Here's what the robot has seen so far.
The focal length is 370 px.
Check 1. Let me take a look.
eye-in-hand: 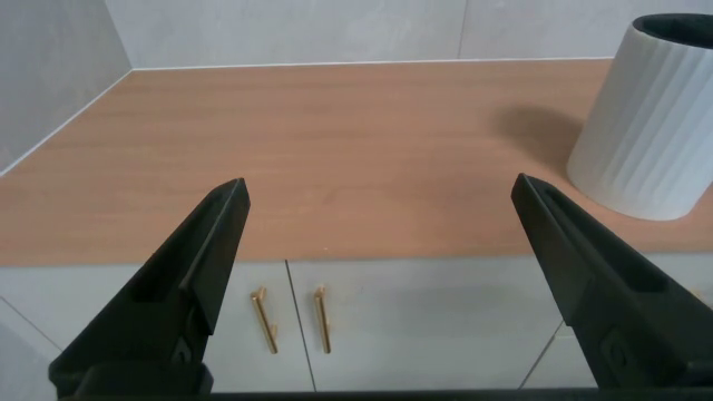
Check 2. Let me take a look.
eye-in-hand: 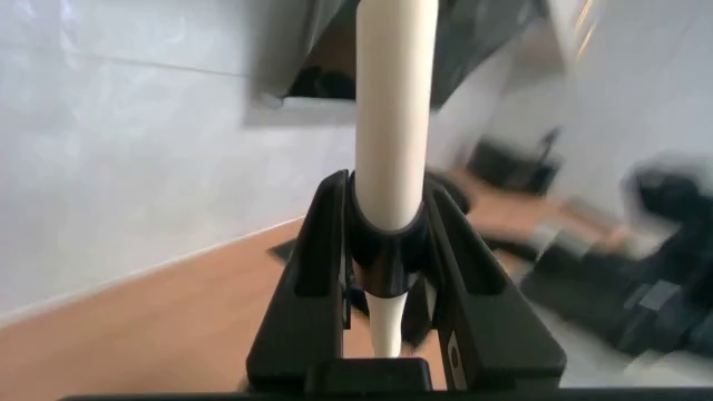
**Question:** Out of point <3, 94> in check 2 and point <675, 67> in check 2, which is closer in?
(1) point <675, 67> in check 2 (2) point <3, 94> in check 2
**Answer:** 2

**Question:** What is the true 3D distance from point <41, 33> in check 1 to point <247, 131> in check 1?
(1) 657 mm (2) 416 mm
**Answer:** 2

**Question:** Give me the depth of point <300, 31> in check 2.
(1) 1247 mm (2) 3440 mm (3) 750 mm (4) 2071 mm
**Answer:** 3

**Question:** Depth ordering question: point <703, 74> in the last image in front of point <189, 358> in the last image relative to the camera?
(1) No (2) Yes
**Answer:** 1

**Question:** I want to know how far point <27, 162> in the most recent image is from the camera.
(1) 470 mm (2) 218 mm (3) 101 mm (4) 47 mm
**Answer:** 1

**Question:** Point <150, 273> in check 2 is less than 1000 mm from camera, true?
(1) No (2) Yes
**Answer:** 2

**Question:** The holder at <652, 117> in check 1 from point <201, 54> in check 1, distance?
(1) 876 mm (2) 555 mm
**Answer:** 1

